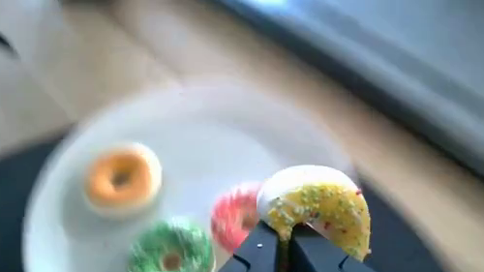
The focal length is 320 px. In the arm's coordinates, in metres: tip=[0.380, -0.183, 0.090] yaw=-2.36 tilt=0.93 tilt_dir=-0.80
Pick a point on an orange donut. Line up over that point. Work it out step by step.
Orange donut: pixel (123, 179)
Spot straight below the gripper: (283, 229)
Offset right in the image: about -0.094 m
Offset up in the image: about 0.065 m
Image right, in the arm's axes = (cos(yaw), sin(yaw)) = (cos(-2.36), sin(-2.36)) = (-0.710, -0.704)
Image up, in the arm's axes = (-sin(yaw), cos(yaw)) = (0.704, -0.710)
Move = offset right * image right + offset up * image up = -0.094 * (-0.710, -0.704) + 0.065 * (0.704, -0.710) = (0.112, 0.020) m
New position = tip + move = (0.380, -0.183) + (0.112, 0.020) = (0.492, -0.163) m
Length of the move = sqrt(0.112^2 + 0.020^2) = 0.114 m
Lined up already (within 0.02 m)? 0.114 >= 0.02, so no
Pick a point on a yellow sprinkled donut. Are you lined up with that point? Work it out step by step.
Yellow sprinkled donut: pixel (327, 209)
Spot straight below the gripper: (283, 229)
Offset right in the image: about 0.013 m
Offset up in the image: about 0.001 m
Image right, in the arm's axes = (cos(yaw), sin(yaw)) = (cos(-2.36), sin(-2.36)) = (-0.710, -0.704)
Image up, in the arm's axes = (-sin(yaw), cos(yaw)) = (0.704, -0.710)
Move = offset right * image right + offset up * image up = 0.013 * (-0.710, -0.704) + 0.001 * (0.704, -0.710) = (-0.009, -0.010) m
New position = tip + move = (0.380, -0.183) + (-0.009, -0.010) = (0.371, -0.193) m
Length of the move = sqrt((-0.009)^2 + (-0.010)^2) = 0.013 m
Lined up (within 0.02 m)? 0.013 < 0.02, so yes
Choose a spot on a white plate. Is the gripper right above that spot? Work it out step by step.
White plate: pixel (66, 194)
Spot straight below the gripper: (283, 229)
Offset right in the image: about -0.130 m
Offset up in the image: about 0.056 m
Image right, in the arm's axes = (cos(yaw), sin(yaw)) = (cos(-2.36), sin(-2.36)) = (-0.710, -0.704)
Image up, in the arm's axes = (-sin(yaw), cos(yaw)) = (0.704, -0.710)
Move = offset right * image right + offset up * image up = -0.130 * (-0.710, -0.704) + 0.056 * (0.704, -0.710) = (0.132, 0.052) m
New position = tip + move = (0.380, -0.183) + (0.132, 0.052) = (0.512, -0.131) m
Length of the move = sqrt(0.132^2 + 0.052^2) = 0.142 m
Lined up (within 0.02 m)? 0.142 >= 0.02, so no
